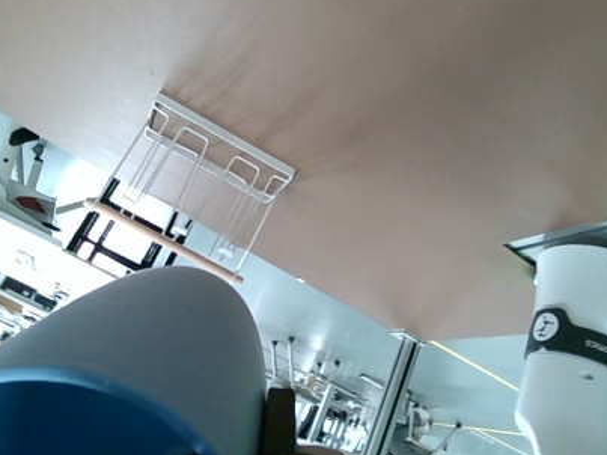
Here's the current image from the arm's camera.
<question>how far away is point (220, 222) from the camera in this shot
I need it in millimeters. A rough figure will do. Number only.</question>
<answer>1153</answer>
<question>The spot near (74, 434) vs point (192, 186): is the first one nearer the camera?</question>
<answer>yes</answer>
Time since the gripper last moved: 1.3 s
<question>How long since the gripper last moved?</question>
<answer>The gripper last moved 1.3 s ago.</answer>
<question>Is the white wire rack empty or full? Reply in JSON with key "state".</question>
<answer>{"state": "empty"}</answer>
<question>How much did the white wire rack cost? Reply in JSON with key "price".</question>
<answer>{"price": "can't tell from the photo"}</answer>
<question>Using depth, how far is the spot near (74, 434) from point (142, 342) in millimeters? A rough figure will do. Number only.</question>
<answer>72</answer>
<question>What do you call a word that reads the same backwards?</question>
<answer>A palindrome</answer>
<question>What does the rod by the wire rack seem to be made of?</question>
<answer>Wood</answer>
